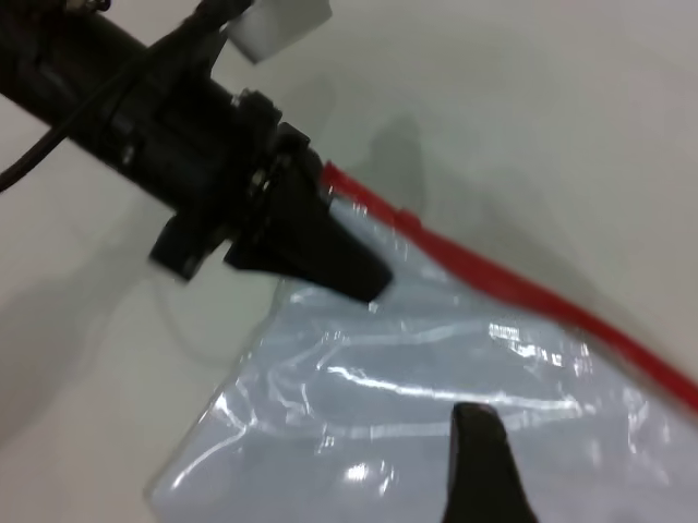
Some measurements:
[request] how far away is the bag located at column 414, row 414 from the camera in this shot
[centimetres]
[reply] approximately 32.1 centimetres
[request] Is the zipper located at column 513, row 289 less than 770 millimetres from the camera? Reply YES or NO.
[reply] YES
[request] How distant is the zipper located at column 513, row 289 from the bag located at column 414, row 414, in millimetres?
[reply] approximately 77 millimetres
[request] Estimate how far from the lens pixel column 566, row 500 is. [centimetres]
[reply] approximately 27.9 centimetres
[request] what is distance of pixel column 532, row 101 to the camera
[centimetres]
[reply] approximately 36.7 centimetres
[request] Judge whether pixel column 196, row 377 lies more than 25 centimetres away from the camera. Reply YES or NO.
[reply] YES
